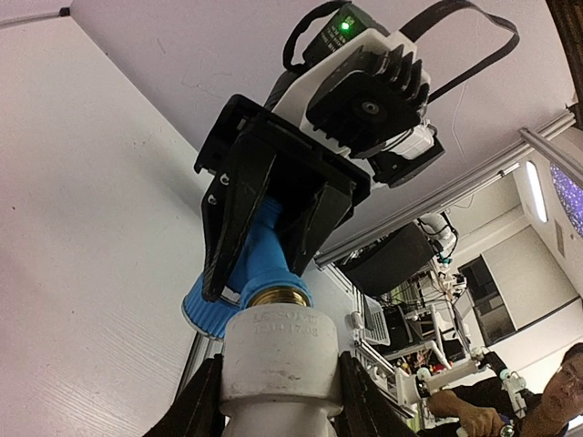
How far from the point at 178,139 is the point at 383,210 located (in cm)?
57.3

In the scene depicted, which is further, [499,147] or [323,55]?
[499,147]

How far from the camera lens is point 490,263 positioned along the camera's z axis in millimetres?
5034

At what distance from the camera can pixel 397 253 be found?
1.55 meters

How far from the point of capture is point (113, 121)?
55.4 centimetres

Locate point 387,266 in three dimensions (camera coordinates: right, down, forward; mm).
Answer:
(558, 287, 1593)

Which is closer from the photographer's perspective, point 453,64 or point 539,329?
point 453,64

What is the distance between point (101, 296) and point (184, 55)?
1.832ft

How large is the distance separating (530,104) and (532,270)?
17.808 ft

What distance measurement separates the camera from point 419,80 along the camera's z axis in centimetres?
10.2

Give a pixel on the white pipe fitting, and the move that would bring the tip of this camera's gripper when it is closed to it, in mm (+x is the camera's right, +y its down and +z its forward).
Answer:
[281,350], offset (-1, -15, -16)

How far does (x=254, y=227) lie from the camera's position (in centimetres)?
16.0

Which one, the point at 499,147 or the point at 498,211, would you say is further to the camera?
the point at 498,211

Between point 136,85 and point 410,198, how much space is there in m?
0.78

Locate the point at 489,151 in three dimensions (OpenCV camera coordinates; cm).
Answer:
(54.5, -16.3, 68.8)

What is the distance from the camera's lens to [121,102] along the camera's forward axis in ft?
1.96

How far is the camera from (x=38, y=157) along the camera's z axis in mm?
378

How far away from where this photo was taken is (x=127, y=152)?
1.813 ft
